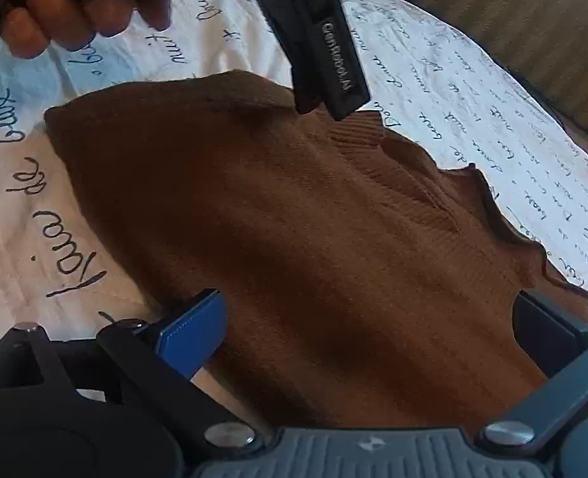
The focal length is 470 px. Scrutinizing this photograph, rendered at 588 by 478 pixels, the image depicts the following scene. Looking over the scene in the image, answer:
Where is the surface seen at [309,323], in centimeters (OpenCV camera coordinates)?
(0.6, 3.5, 19.7)

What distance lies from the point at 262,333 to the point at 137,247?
0.059 meters

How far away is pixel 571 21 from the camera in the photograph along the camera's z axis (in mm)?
1018

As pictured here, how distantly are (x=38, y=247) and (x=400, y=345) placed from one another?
0.514ft

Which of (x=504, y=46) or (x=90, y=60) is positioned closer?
(x=90, y=60)

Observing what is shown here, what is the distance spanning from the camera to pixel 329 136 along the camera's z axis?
0.980 feet

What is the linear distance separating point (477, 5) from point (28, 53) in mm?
1166

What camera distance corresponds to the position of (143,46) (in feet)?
0.949

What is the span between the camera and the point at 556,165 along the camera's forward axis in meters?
0.591

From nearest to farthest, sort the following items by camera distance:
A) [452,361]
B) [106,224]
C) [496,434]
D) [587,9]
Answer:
[496,434] < [106,224] < [452,361] < [587,9]

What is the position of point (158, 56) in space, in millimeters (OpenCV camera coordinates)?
(-94, -117, 291)

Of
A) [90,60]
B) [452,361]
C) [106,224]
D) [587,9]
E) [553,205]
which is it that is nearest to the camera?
[106,224]

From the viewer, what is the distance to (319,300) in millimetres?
202

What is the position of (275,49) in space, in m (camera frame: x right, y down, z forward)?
(-0.018, -0.153, 0.367)

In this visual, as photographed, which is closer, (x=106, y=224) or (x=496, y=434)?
(x=496, y=434)

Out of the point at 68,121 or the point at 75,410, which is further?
the point at 68,121

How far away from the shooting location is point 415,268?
0.252 meters

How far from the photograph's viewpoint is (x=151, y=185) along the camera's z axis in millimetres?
196

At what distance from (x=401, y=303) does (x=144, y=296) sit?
0.395ft

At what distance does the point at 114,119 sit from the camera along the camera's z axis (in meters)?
0.199

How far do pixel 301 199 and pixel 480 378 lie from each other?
4.92 inches

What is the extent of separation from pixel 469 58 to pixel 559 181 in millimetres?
256

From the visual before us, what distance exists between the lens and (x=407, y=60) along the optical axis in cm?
53.3
